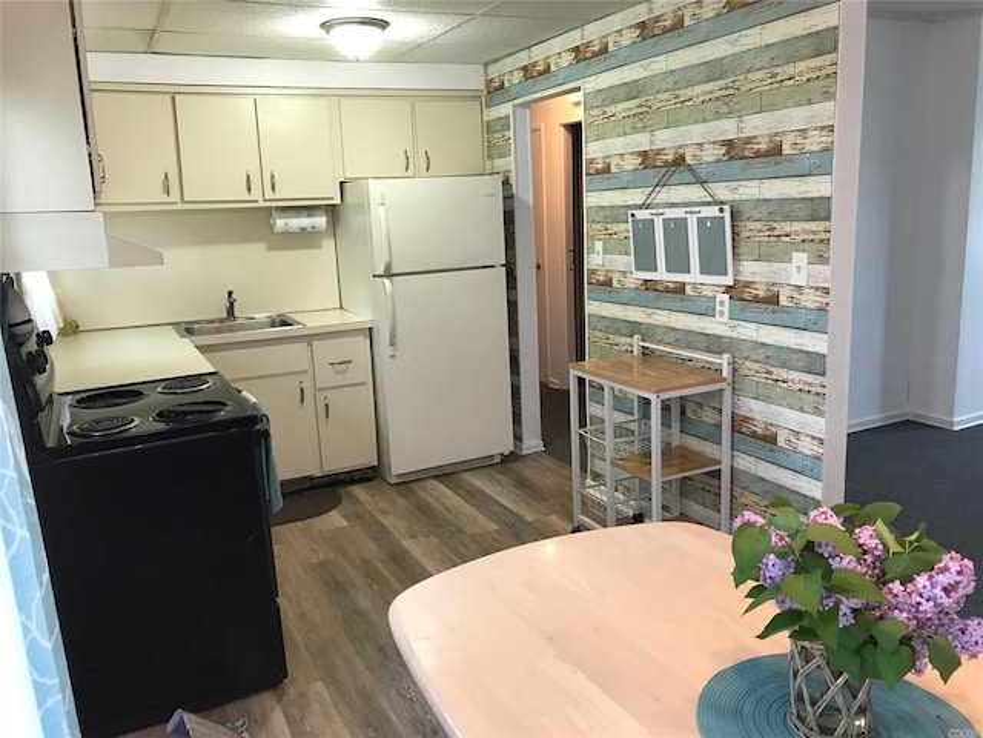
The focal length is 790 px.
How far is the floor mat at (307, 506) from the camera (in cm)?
412.1
